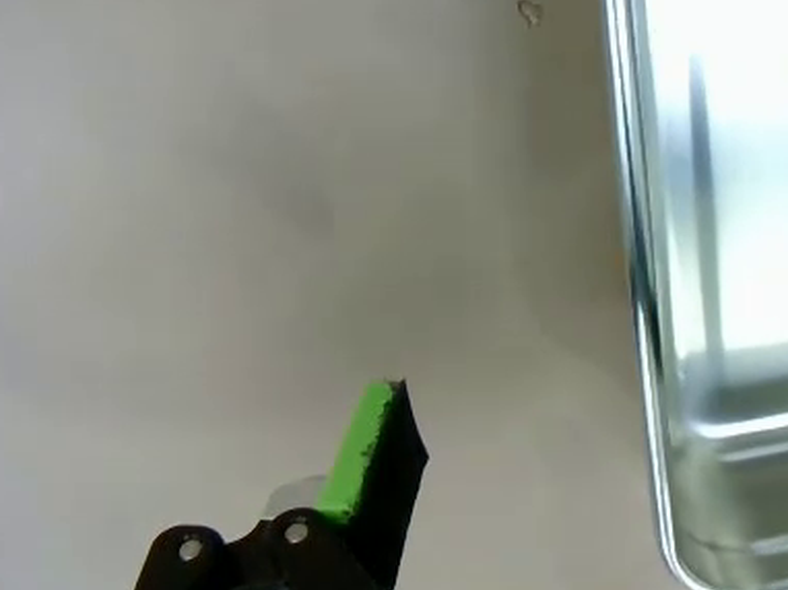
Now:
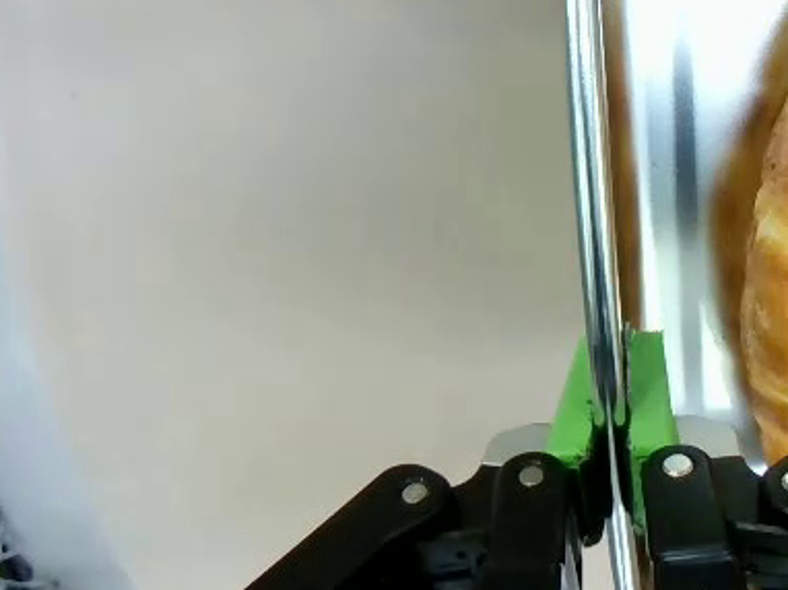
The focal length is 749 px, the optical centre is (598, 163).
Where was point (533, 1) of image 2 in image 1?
[493, 142]
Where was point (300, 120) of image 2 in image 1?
[159, 352]
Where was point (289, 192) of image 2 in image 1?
[174, 444]
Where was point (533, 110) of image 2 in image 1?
[517, 318]
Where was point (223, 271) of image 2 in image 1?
[123, 527]
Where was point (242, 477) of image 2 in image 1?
out of view
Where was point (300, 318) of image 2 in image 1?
hidden
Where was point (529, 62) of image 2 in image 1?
[500, 246]
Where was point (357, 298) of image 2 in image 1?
hidden
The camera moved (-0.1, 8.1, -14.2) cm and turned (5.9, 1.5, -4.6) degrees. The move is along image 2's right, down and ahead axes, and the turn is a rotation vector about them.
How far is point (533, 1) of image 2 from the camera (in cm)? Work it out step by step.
Same point in image 1: (493, 142)
Lens distortion: small
Without the rotation = (493, 142) rotated by (-5.9, -1.5, 4.6) degrees = (472, 210)
Parallax in y = 210 - 1 = 209 px
Pixels from centre = 210 - 163 = 47 px
Depth = (focal length · move down - pixels from centre · move ahead) / parallax = (749 · 8.1 - 47 · (-14.2)) / 209 = (6066.9 - (-667.4)) / 209 = 6734.3 / 209 = 32.2 cm
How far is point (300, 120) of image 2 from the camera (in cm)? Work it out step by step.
Same point in image 1: (159, 352)
Lens distortion: too large to triangulate
Depth ≈ 31.7 cm
